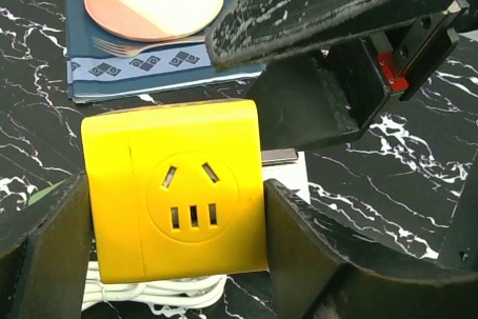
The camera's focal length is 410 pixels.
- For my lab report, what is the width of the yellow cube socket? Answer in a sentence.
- The width across the yellow cube socket works out to 5.6cm.
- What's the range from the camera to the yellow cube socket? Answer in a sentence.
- The range from the camera to the yellow cube socket is 13.4cm.
